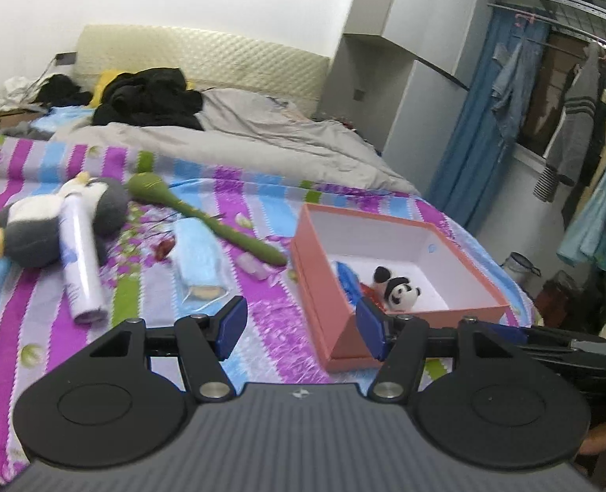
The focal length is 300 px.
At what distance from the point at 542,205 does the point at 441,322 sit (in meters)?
2.169

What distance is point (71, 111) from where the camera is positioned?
1078 mm

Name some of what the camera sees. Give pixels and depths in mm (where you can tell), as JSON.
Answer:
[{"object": "small panda plush", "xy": [398, 292], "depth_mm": 519}, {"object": "grey penguin plush", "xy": [31, 227]}, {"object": "white tube", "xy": [81, 258], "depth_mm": 342}, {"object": "blue curtain", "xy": [472, 125], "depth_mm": 2105}, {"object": "grey duvet", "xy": [244, 133]}, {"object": "light blue folded cloth", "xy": [197, 258], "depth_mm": 489}]

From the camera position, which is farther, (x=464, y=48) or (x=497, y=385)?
(x=464, y=48)

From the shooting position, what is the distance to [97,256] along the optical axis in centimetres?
42.2

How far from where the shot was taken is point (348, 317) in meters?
0.343

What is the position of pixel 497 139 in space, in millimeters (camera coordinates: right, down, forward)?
(1571, -847, 1883)

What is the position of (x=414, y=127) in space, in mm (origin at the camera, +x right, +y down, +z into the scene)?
(867, -912, 2042)

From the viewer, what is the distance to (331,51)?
1.928 metres

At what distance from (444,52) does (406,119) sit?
656 millimetres

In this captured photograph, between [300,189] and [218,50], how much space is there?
4.862 ft

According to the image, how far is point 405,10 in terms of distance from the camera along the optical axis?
139.3 centimetres

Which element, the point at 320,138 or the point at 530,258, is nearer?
the point at 320,138

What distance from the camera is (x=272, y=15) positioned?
5.266 ft

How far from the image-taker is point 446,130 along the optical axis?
2.191 m

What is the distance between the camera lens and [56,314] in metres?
0.316

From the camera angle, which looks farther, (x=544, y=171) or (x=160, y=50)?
(x=160, y=50)

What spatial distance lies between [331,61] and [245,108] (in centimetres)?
123.8
